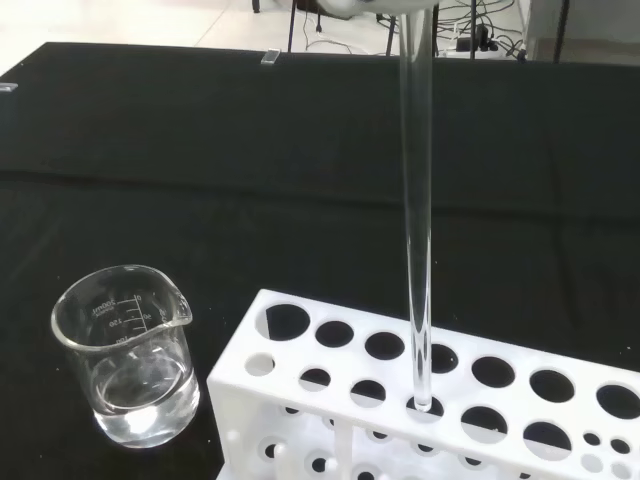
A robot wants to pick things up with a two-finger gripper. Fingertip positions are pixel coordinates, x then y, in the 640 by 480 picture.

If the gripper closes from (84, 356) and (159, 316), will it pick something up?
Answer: No

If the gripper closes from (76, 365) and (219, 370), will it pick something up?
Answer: No

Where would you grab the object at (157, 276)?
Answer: [[49, 367], [202, 311]]

